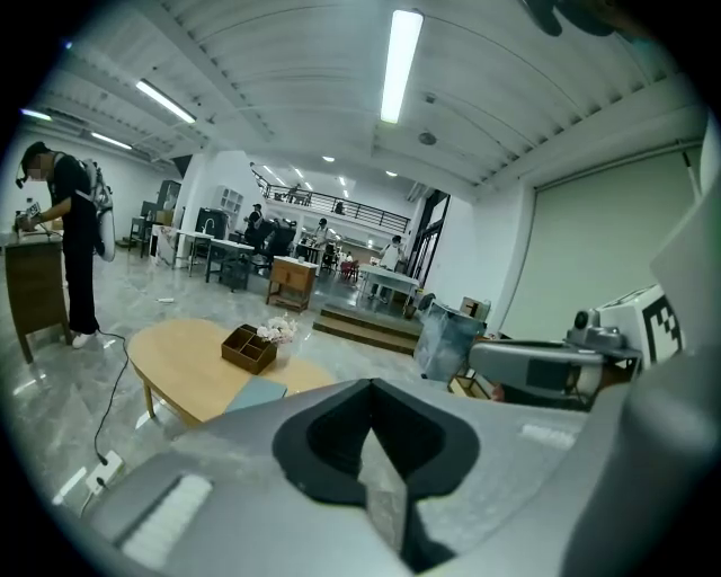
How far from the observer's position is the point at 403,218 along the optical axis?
15.225 feet

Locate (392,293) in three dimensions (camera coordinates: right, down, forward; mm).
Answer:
(645, 37, 3871)

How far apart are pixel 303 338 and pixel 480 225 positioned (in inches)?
110.20

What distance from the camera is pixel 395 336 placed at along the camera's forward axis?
2392 mm

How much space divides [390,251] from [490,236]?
6.772 ft

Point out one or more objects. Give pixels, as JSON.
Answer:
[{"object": "person", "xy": [70, 243]}, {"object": "table", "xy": [181, 349]}]

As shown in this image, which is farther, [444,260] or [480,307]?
[444,260]

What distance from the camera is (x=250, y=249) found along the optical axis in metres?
2.491

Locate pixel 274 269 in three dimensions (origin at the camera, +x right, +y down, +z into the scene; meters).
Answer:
(-1.278, -0.313, 2.235)

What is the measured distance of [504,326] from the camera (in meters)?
1.491

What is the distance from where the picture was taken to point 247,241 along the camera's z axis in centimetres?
306.4

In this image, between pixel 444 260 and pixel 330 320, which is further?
pixel 444 260

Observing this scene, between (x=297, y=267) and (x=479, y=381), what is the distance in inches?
101.81

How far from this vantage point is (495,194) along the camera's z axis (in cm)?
180.2

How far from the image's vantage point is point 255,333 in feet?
2.283

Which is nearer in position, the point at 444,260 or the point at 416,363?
the point at 416,363

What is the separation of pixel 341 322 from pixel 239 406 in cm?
192.4

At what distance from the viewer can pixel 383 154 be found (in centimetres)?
219.2
